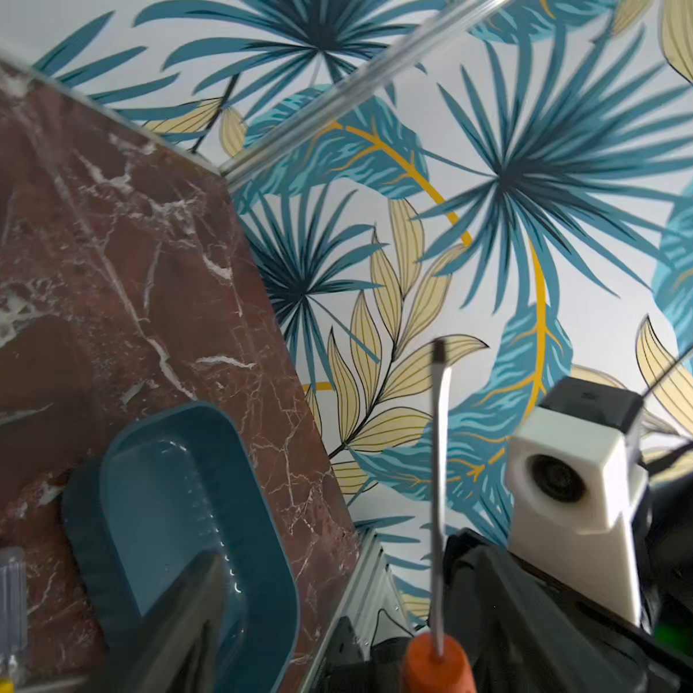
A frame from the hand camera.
To center the orange screwdriver on the gripper's axis, what sideways and vertical motion is required, in inches?
Right: 0.8 inches, down: 0.8 inches
